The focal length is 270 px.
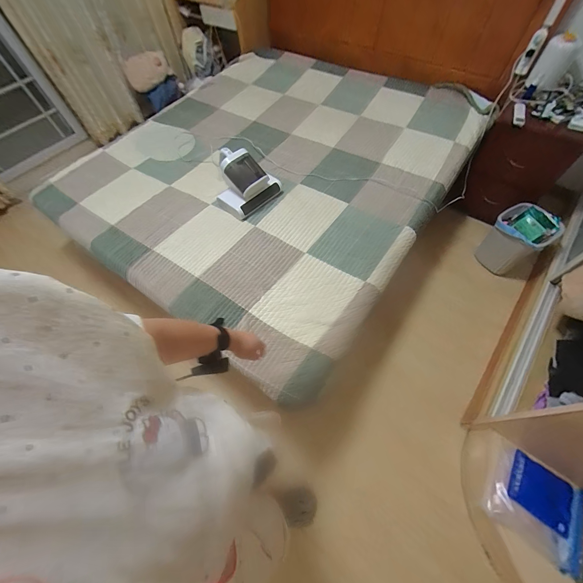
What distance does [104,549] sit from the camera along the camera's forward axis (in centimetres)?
15.2

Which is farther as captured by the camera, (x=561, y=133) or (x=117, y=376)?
(x=561, y=133)

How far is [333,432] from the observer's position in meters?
1.33

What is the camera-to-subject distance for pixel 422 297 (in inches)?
57.85

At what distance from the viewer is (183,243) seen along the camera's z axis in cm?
115.2

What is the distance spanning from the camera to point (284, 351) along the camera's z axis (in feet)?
2.97

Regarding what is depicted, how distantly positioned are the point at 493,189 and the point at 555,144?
0.904 ft

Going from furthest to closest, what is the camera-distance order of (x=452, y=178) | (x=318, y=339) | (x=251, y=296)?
(x=452, y=178)
(x=251, y=296)
(x=318, y=339)

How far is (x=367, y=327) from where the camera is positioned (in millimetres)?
1448

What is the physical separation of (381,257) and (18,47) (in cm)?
189.1

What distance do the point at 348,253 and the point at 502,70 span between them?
139.3 centimetres

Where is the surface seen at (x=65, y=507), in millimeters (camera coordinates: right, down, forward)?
(-123, 117, 147)

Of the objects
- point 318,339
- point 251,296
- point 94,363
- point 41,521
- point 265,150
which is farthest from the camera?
point 265,150

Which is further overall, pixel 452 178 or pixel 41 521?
pixel 452 178

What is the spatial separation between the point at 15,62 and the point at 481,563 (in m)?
2.90

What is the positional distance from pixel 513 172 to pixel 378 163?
0.68 metres

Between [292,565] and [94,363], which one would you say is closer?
[94,363]

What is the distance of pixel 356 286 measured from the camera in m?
1.02

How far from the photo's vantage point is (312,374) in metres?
0.88

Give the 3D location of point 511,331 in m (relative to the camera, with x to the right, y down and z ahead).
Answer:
(1.007, 0.182, 1.236)

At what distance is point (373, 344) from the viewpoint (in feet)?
4.65

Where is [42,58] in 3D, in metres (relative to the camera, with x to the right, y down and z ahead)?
(-1.163, -1.090, 1.260)

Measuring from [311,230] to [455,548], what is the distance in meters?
1.31
